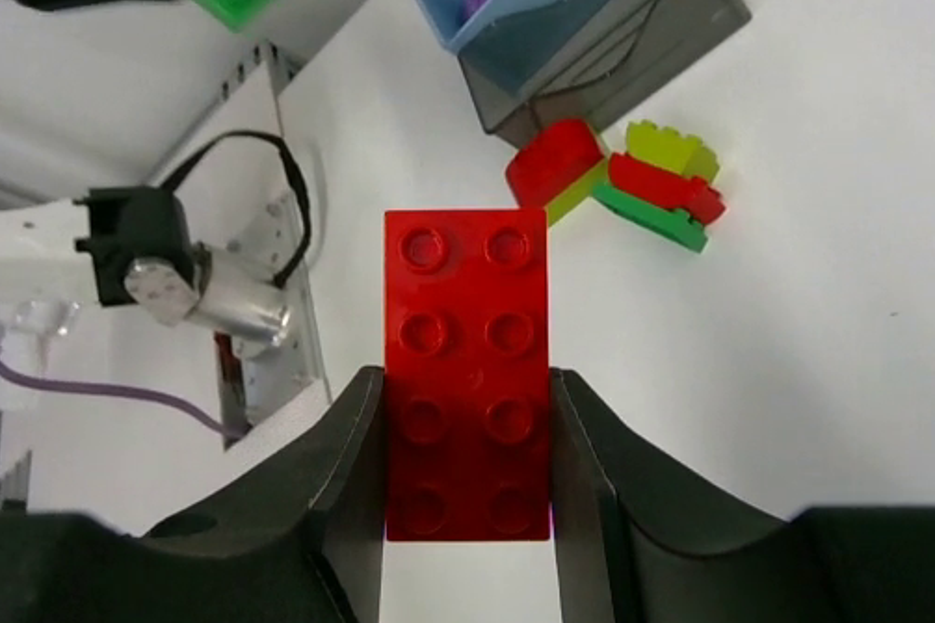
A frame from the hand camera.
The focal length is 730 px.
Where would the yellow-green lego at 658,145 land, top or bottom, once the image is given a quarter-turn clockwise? Bottom
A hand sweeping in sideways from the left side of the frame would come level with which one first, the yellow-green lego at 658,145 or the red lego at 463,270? The red lego
